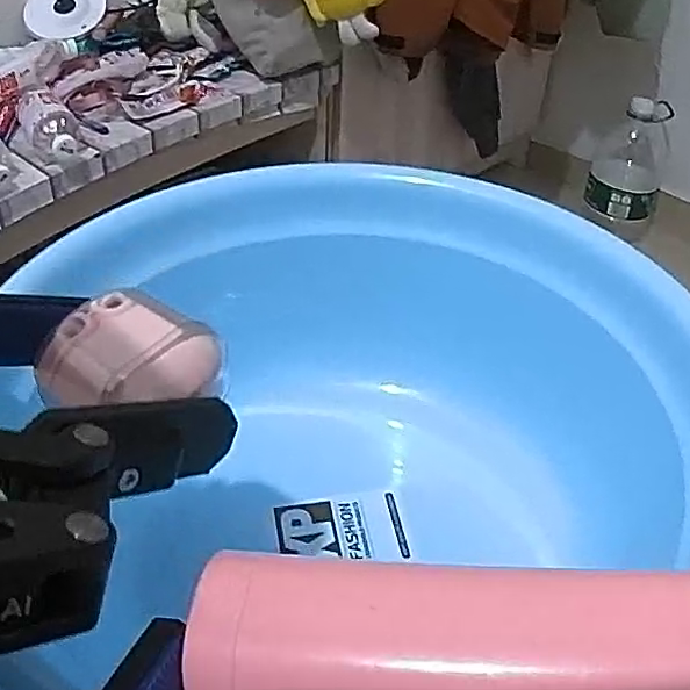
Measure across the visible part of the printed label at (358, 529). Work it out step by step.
Physical span ~ 5.0 cm
Opposite edges: (276, 543), (405, 522)
Span in the image = sqrt((405 - 276)**2 + (543 - 522)**2) = 131 px
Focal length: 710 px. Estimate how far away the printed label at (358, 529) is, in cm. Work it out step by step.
Distance = focal length * physical span / span in the image = 710 * 5.0 / 131 = 27.1 cm
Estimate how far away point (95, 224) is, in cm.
23.9
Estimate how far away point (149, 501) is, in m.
0.262
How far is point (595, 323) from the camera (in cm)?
26.6
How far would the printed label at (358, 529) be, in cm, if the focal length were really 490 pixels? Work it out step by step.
Distance = focal length * physical span / span in the image = 490 * 5.0 / 131 = 18.7 cm
